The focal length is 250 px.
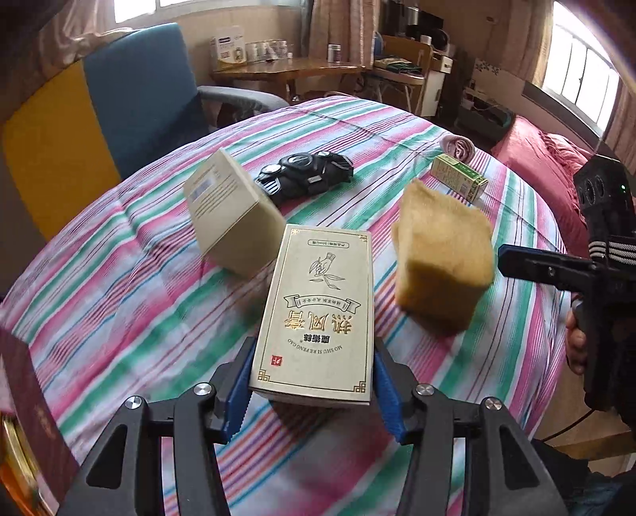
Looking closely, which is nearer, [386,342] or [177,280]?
[386,342]

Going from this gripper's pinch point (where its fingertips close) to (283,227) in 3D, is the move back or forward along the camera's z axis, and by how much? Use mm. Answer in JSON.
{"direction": "forward", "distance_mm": 33}

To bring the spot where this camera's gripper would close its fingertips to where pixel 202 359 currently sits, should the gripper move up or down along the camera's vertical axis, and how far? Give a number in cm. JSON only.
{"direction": "down", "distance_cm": 2.0}

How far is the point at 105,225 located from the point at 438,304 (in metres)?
0.354

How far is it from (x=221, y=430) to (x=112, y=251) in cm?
23.8

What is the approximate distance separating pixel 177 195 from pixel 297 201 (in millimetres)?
144

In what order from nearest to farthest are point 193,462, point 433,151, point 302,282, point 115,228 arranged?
point 193,462
point 302,282
point 115,228
point 433,151

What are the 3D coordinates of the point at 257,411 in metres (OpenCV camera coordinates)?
(-0.033, 0.079, 0.126)

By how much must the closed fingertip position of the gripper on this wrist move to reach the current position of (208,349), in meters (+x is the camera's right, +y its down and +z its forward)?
(-0.070, 0.013, 0.018)

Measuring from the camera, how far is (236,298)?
17.1 cm

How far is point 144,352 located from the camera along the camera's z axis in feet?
0.470

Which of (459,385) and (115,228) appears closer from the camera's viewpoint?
(459,385)

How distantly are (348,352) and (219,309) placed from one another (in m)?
0.107

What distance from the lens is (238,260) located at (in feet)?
0.523

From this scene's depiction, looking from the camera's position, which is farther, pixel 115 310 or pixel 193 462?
pixel 115 310

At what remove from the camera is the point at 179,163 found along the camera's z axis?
0.916 ft

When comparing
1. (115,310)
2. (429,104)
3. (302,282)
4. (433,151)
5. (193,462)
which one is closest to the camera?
(193,462)

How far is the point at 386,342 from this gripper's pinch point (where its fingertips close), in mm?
54

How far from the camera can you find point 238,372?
0.087m

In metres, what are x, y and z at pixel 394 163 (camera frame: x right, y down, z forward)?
(0.106, -0.149, 0.282)

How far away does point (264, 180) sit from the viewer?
0.714 ft

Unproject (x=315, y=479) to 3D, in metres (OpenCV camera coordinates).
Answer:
(0.002, 0.113, 0.102)

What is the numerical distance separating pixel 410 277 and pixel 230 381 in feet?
0.361

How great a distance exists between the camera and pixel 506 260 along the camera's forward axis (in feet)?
0.392

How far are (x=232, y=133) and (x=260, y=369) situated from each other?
36.9 cm

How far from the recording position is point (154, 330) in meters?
0.153

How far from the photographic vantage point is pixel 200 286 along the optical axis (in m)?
0.176
